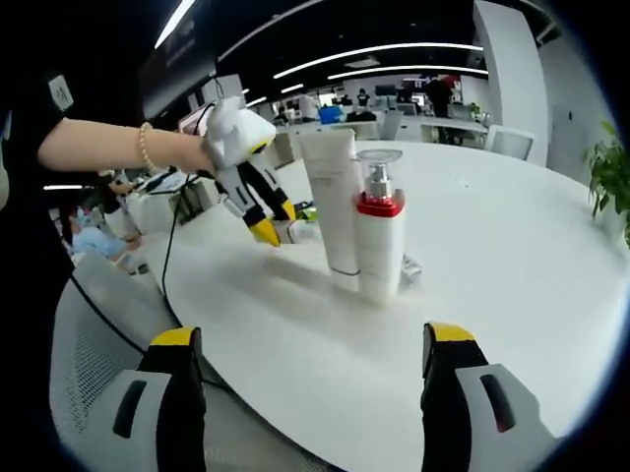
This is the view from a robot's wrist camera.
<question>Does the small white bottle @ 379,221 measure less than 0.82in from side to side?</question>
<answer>No</answer>
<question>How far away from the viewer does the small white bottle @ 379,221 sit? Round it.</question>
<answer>7in</answer>
